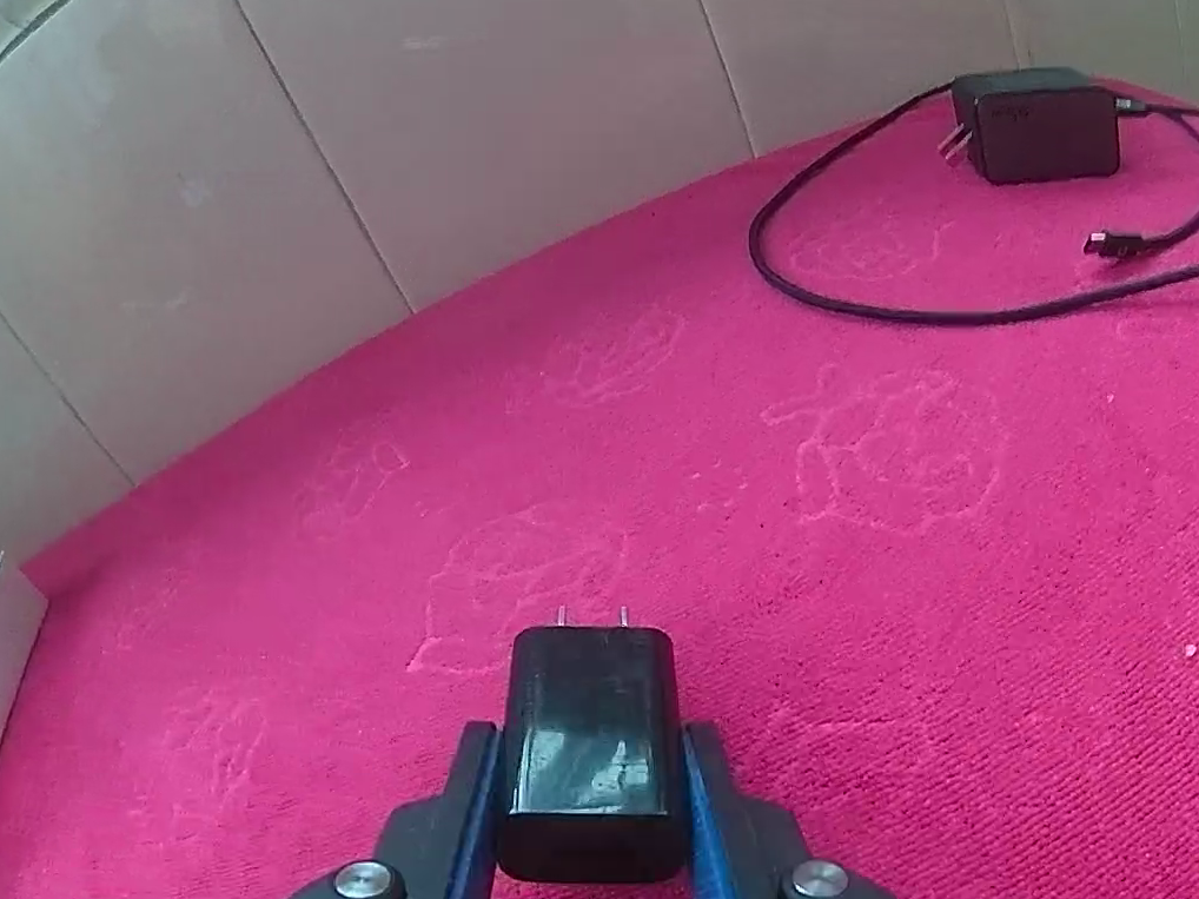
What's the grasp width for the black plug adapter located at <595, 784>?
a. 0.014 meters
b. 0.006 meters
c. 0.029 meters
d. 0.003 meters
c
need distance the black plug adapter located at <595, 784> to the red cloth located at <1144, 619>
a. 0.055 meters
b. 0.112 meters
b
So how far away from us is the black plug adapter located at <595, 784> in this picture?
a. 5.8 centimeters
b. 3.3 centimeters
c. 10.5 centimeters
c
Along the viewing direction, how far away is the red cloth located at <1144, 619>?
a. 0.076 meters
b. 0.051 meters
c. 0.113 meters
c
